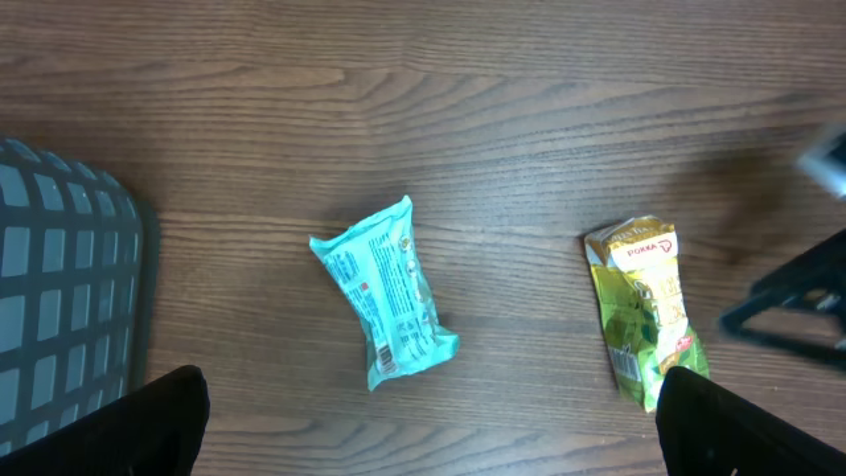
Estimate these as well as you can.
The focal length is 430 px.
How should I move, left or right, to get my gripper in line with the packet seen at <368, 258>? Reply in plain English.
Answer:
To line up with the packet seen at <368, 258>, the gripper must shift left.
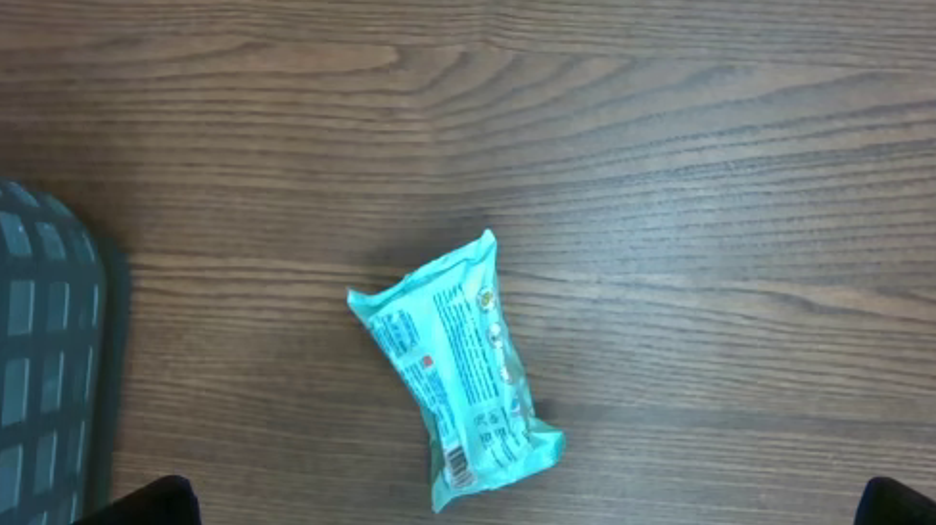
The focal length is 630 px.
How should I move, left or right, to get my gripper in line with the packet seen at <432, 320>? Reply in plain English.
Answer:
To line up with the packet seen at <432, 320>, the gripper must shift left.
